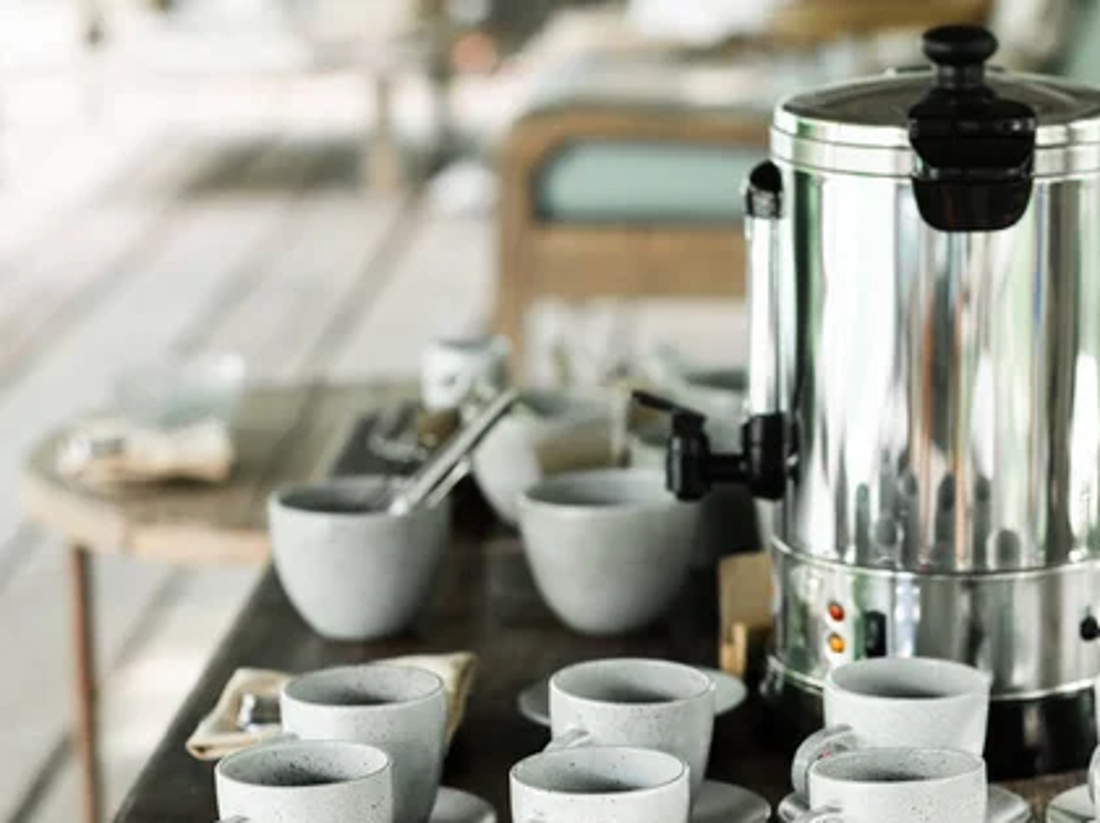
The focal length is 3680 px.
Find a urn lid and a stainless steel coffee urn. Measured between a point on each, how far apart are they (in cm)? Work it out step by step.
Urn lid: pixel (957, 116), depth: about 202.9 cm
Stainless steel coffee urn: pixel (941, 382), depth: about 207.9 cm
Gap in the image plane: about 14.5 cm
Depth gap = 207.9 - 202.9 = 5.0 cm
Straight-line distance = sqrt(gap in the image plane^2 + depth gap^2) = sqrt(14.5^2 + 5.0^2) = 15.3 cm
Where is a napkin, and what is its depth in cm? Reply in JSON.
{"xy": [270, 683], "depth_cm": 225.0}
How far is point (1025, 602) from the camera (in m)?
2.124
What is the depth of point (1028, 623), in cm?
212.9
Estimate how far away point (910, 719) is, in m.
1.963
